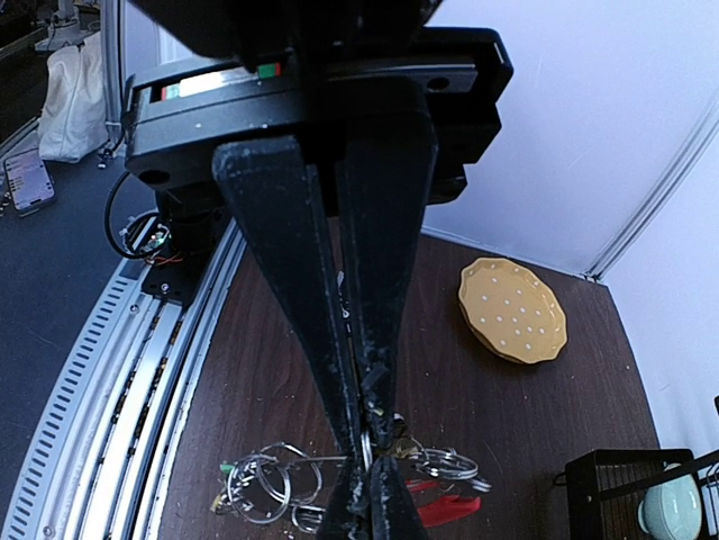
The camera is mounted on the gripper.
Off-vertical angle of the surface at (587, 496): 1°
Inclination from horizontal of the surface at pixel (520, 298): 2°
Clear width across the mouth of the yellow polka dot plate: 17.8cm
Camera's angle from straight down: 43°
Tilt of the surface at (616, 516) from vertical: 89°
